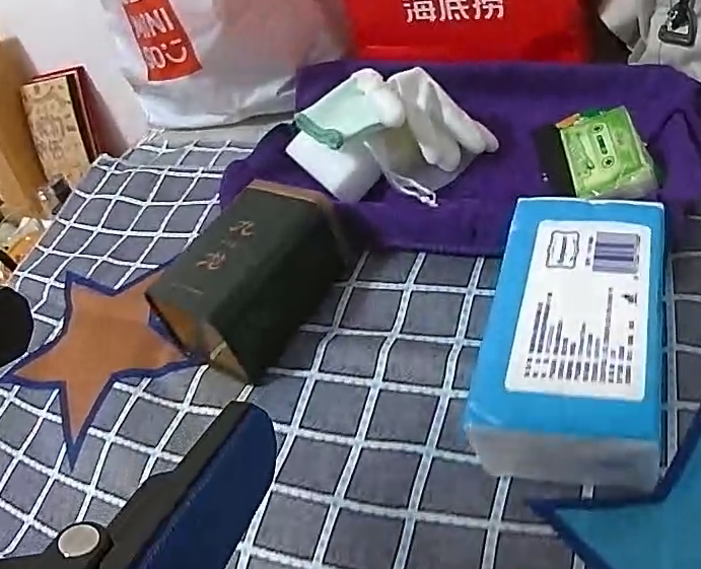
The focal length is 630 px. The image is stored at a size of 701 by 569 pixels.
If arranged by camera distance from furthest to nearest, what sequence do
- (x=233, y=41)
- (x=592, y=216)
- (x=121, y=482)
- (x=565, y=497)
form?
(x=233, y=41) > (x=121, y=482) > (x=592, y=216) > (x=565, y=497)

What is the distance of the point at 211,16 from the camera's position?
52.4 centimetres

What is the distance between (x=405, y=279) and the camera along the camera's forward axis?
42.4cm

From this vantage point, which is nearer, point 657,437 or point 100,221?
point 657,437

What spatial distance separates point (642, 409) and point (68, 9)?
965 millimetres

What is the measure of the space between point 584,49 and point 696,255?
24.4 centimetres

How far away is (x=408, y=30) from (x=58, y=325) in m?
0.41

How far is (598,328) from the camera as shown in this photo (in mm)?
282

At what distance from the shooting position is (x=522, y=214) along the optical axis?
351mm

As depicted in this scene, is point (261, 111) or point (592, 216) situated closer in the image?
point (592, 216)

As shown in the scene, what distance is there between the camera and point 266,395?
391mm

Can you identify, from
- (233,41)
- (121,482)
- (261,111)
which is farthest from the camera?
(261,111)

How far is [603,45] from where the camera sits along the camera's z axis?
1.745 ft

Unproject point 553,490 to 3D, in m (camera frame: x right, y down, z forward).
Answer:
(0.096, 0.105, 0.290)

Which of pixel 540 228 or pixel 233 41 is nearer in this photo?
pixel 540 228

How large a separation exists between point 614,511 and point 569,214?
0.17 metres

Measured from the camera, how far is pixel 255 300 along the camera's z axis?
37.8 centimetres

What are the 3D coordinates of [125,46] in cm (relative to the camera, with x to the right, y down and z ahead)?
(-26.1, -24.4, 61.8)

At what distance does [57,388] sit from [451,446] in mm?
310

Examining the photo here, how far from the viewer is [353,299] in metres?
0.42

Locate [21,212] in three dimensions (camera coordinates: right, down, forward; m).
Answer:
(-0.636, -0.115, 1.064)

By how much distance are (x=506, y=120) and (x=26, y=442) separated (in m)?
0.48

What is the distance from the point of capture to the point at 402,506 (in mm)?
311
